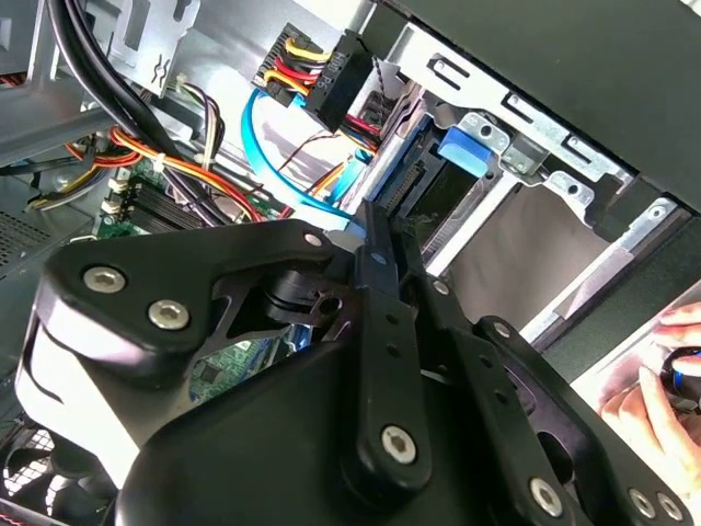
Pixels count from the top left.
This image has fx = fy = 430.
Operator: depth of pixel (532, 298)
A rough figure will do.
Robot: 0.19 m
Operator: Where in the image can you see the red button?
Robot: not visible
